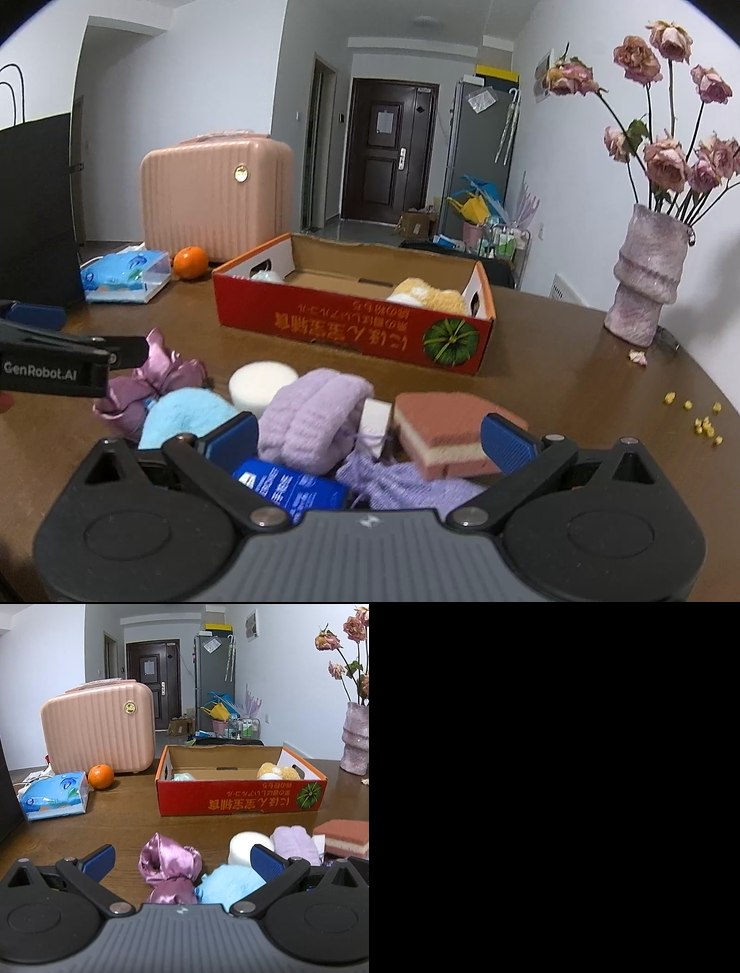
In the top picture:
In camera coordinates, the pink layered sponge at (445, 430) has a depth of 8 in.
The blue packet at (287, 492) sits 8 in from the camera.
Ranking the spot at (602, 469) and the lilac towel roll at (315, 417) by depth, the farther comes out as the lilac towel roll at (315, 417).
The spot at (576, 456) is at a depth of 3 in.
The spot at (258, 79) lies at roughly 84 in from the camera.
